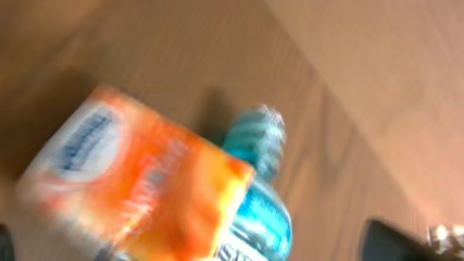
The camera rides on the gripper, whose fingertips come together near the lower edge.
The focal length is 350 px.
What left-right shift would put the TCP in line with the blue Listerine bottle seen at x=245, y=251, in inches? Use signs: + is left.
-1.1
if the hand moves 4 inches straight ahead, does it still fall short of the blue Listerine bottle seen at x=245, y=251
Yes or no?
no
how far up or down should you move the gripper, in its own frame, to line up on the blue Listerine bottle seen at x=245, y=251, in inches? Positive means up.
-2.0
